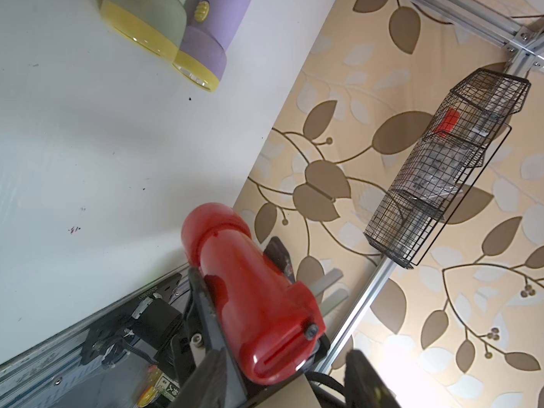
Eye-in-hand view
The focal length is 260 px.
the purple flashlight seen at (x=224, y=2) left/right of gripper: left
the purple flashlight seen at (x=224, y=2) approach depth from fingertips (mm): 212
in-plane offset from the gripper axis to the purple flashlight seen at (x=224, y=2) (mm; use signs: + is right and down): [-53, -143]
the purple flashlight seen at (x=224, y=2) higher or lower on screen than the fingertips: higher
